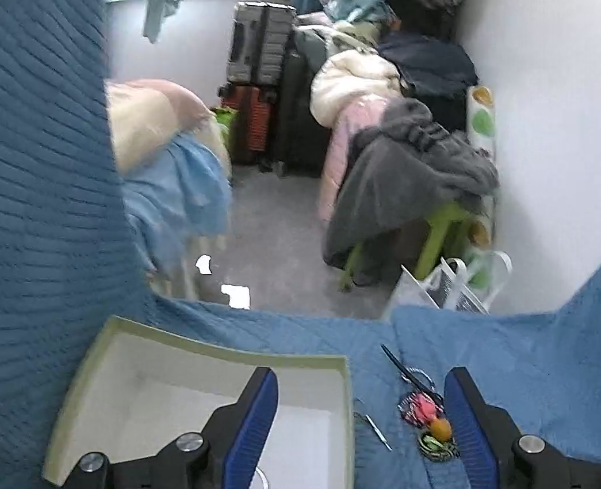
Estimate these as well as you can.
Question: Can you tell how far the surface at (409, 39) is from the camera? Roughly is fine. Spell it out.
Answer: One thousand one hundred thirty-five millimetres.

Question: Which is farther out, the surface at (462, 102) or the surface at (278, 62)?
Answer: The surface at (278, 62).

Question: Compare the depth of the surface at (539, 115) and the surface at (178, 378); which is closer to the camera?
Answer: The surface at (178, 378).

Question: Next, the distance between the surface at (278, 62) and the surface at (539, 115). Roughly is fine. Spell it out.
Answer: One thousand one hundred twenty-eight millimetres.

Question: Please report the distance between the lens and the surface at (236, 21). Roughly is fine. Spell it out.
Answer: One thousand three hundred forty-two millimetres.

